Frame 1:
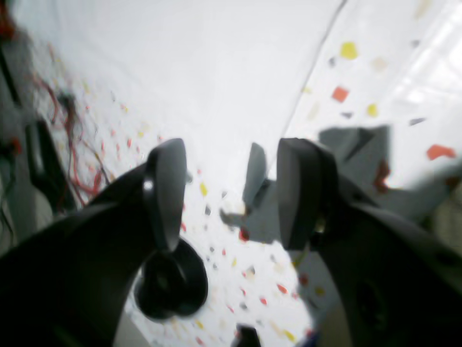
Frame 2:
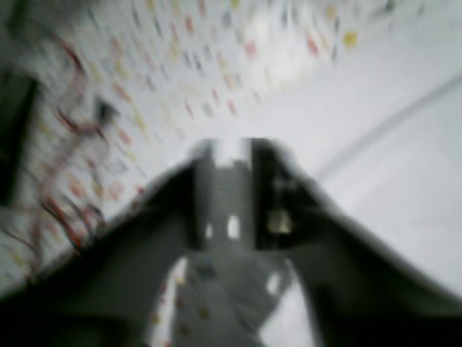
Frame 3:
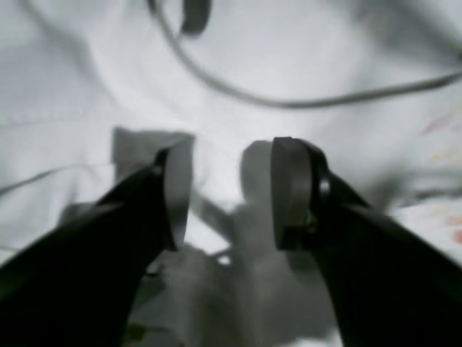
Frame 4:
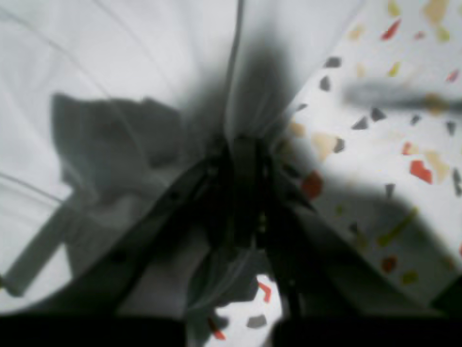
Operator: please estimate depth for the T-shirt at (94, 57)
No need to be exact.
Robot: 119 millimeters
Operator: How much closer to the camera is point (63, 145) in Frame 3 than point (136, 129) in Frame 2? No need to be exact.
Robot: 128 millimeters
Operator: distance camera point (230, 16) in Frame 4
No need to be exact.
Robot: 114 millimeters
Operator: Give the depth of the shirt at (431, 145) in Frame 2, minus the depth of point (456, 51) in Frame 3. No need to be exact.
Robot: 51 millimeters
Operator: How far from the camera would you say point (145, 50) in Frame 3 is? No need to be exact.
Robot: 164 millimeters
